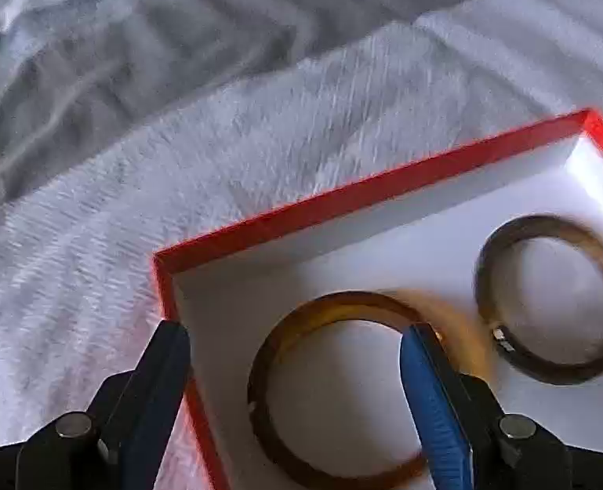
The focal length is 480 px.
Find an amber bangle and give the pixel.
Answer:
[266,430]

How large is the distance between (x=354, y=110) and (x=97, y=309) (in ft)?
0.53

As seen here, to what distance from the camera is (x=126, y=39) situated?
31.6 cm

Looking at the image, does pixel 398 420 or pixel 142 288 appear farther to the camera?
pixel 142 288

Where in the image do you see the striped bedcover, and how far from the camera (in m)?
(126, 50), 0.305 m

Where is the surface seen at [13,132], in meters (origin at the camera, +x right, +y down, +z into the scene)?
(-0.186, -0.069, 0.266)

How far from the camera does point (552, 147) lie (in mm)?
204

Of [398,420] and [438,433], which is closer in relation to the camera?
[438,433]

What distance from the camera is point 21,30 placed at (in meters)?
0.36

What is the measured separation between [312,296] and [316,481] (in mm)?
72

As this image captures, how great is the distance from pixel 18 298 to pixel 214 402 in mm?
111

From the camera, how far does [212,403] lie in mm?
165

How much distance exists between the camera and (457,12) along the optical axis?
12.06 inches

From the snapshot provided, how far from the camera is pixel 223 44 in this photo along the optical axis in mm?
296

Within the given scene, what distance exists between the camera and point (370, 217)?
0.631ft

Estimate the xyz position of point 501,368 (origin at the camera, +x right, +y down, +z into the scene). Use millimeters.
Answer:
(77, 49, 172)

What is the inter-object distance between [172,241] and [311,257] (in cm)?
6.4

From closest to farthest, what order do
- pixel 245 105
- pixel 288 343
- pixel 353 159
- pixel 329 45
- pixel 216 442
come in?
pixel 216 442, pixel 288 343, pixel 353 159, pixel 245 105, pixel 329 45

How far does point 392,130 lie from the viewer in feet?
0.78
